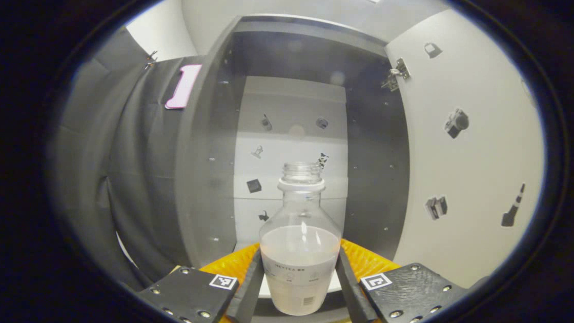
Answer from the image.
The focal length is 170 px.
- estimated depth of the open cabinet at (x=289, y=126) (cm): 53.6
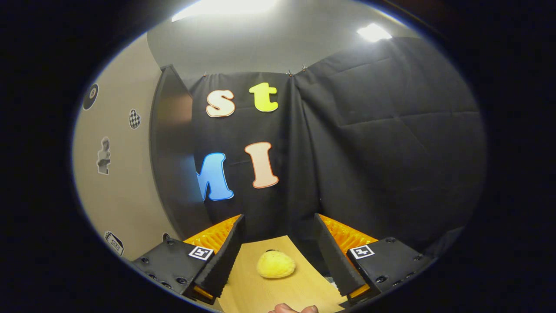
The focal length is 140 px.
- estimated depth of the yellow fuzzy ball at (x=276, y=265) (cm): 41.1
